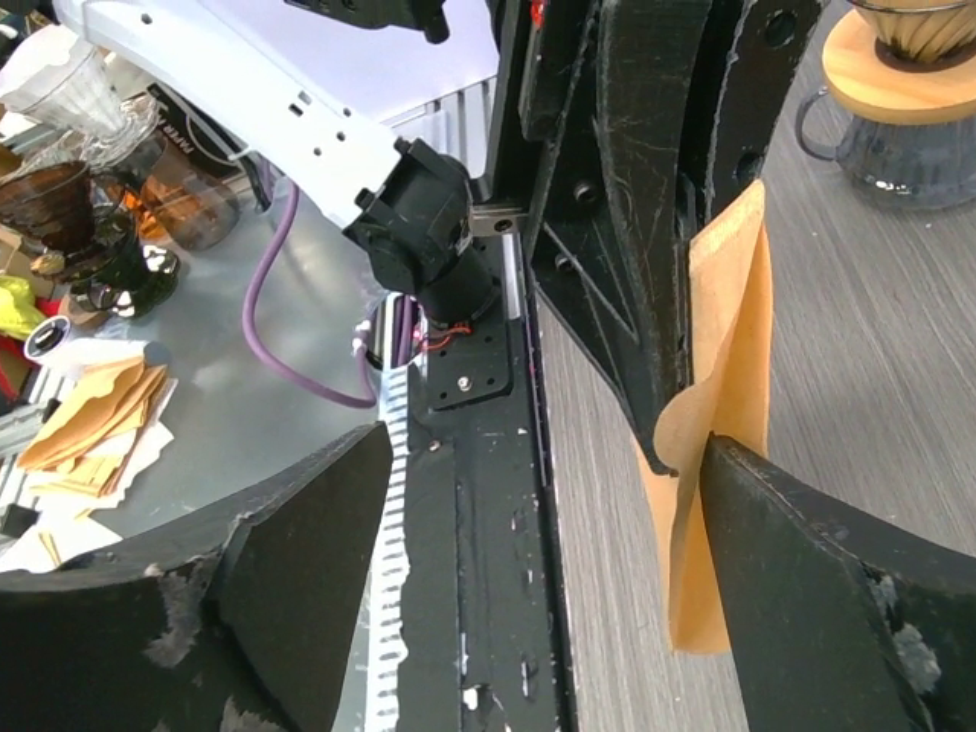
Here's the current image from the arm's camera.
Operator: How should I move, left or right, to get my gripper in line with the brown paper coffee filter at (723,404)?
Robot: Right.
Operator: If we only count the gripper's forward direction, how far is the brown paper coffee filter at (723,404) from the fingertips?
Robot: 0.4 in.
